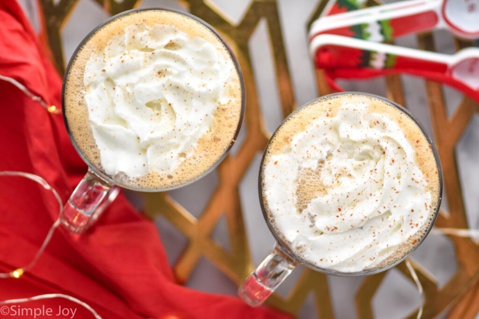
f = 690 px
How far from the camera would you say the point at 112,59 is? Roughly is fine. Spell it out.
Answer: Thirty-one centimetres
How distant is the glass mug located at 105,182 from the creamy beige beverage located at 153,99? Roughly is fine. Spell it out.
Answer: Five centimetres
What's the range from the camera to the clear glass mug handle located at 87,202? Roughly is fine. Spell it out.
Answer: Thirty-two centimetres
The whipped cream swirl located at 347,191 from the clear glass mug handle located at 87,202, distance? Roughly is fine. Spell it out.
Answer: Twelve centimetres
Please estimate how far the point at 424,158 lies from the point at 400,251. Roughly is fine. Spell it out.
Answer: Four centimetres
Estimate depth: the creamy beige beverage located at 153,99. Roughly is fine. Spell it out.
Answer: Thirty-one centimetres
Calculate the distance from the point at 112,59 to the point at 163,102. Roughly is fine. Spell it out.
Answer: Three centimetres
